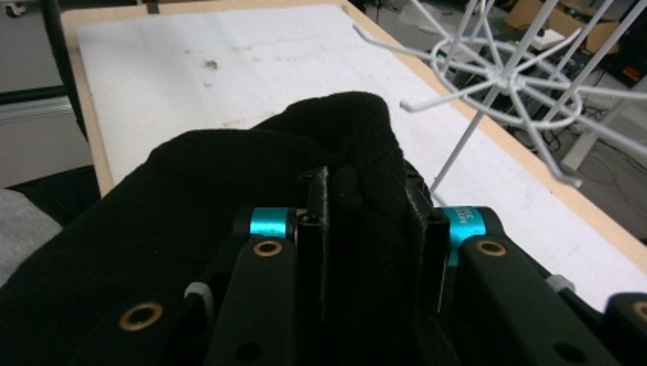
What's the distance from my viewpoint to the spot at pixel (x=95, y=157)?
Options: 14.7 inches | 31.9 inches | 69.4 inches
14.7 inches

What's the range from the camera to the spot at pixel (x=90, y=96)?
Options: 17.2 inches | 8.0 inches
17.2 inches

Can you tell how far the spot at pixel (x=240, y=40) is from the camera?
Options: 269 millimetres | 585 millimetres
585 millimetres

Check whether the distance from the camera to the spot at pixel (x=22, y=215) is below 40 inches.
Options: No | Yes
Yes

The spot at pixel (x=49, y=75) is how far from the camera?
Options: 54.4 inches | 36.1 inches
54.4 inches

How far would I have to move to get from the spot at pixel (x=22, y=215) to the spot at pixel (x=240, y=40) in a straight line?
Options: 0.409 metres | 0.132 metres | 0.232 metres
0.409 metres

